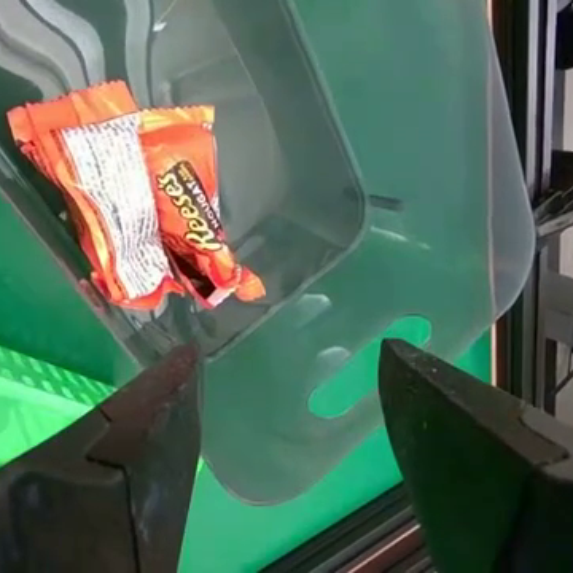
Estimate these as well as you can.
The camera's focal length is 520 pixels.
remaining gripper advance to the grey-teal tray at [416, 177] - 0.11m
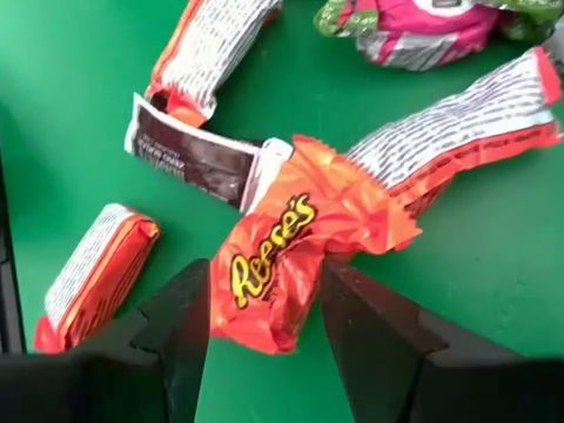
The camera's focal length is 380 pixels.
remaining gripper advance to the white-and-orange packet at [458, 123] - 0.01m
